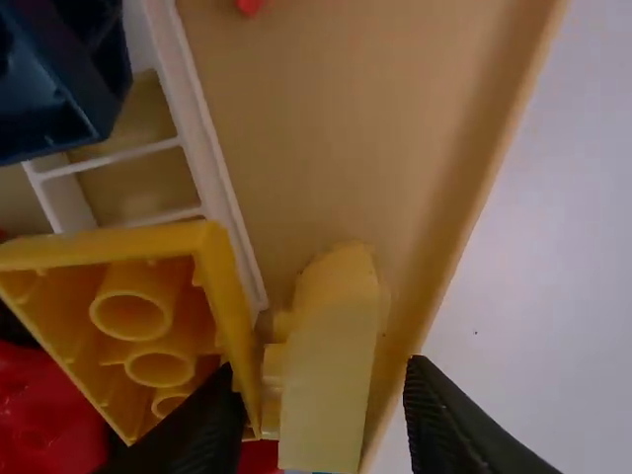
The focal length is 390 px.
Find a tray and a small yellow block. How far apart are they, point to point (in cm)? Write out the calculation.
Tray: pixel (375, 100), depth ≈ 9.4 cm
Small yellow block: pixel (331, 395), depth ≈ 8.4 cm
Offset in the image plane ≈ 6.9 cm
Depth offset = 9.4 − 8.4 = 1.0 cm
Straight-line distance = √(offset in the image plane² + depth offset²) = √(6.9² + 1.0²) = 7.0 cm
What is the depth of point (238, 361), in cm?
7.6
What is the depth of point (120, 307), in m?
0.073
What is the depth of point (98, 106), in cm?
6.6
